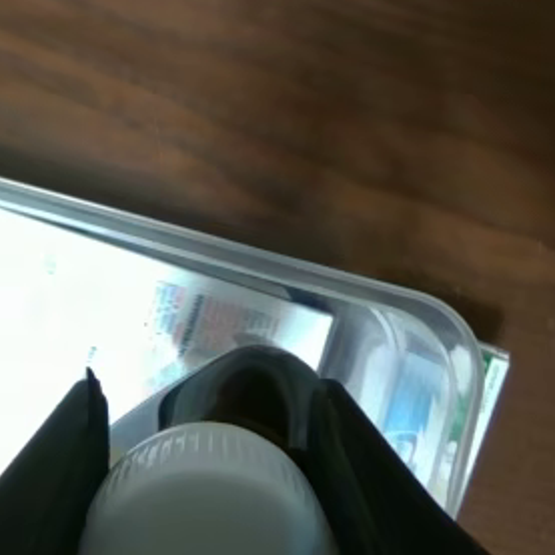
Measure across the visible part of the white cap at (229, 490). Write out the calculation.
Real size ~ 2.4 cm
Endpoints: (101, 490), (309, 490)
Size in pixels = 309 - 101 = 208 px
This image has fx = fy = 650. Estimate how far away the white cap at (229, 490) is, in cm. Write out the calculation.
Distance from the camera = focal length * real size / size in pixels = 650 * 2.4 / 208 = 7.5 cm
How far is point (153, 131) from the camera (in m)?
0.236
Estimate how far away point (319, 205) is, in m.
0.239
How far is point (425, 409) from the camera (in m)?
0.216
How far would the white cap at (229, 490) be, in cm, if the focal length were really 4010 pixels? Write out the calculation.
Distance from the camera = focal length * real size / size in pixels = 4010 * 2.4 / 208 = 46.3 cm
